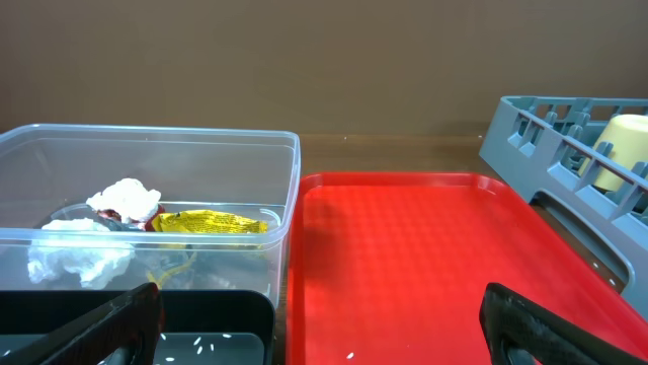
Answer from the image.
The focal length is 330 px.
Estimate the true distance between pixel (101, 309) and pixel (589, 231). (Unit: centimetres)
Roughly 47.2cm.
Estimate the true distance between pixel (236, 39) and pixel (424, 253). (Unit: centimetres)
Roughly 43.2cm.
Estimate the true distance between pixel (411, 78) and pixel (236, 97). (Unit: centimetres)
Roughly 31.0cm.
Which lies at the greater depth: pixel (589, 231) or pixel (236, 97)?
Pixel (236, 97).
At what distance from the camera does pixel (101, 309) appear, in centimetres?
Roughly 7.4cm.
What depth does the camera see pixel (411, 78) at, in centimetres?
Roughly 57.8cm.
Could you figure out which of pixel (424, 253) and pixel (236, 39) is farther away?
Pixel (236, 39).
